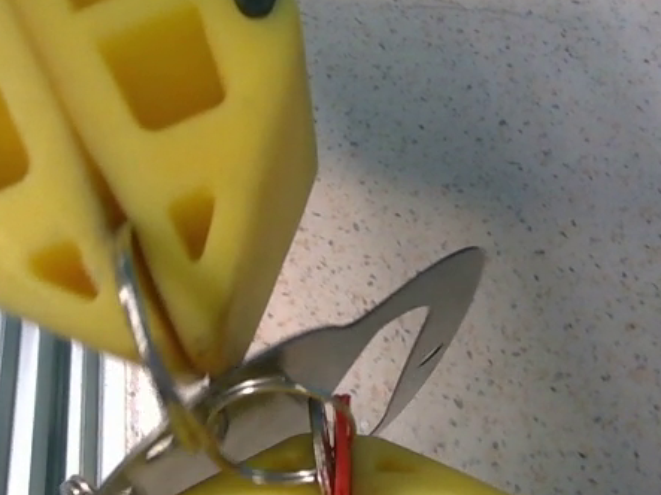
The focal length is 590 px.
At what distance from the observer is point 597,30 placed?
0.314 metres

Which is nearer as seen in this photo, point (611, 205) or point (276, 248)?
point (276, 248)

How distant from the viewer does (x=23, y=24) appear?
0.055 metres

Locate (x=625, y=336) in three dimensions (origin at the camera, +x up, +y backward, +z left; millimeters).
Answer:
(-36, -236, -120)

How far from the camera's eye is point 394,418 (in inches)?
8.92

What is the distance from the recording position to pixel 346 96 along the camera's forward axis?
1.011ft

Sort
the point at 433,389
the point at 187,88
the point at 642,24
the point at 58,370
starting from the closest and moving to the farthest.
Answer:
1. the point at 187,88
2. the point at 433,389
3. the point at 58,370
4. the point at 642,24

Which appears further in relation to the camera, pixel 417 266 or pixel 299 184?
pixel 417 266

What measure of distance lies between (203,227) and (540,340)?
208 mm

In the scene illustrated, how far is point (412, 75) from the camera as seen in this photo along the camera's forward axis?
12.23 inches

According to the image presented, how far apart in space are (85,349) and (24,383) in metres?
0.029

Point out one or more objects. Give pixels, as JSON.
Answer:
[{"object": "small wire ring", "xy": [243, 403]}, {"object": "flat grey metal oval keyring", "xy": [417, 313]}]

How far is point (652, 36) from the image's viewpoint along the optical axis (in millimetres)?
308

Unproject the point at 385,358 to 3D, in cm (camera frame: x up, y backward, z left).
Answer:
(-4.6, -24.0, -2.3)

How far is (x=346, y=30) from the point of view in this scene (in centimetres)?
33.1

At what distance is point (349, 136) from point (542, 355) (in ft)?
0.456

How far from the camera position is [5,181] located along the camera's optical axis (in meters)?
0.061

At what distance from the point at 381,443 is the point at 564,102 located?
0.255 metres
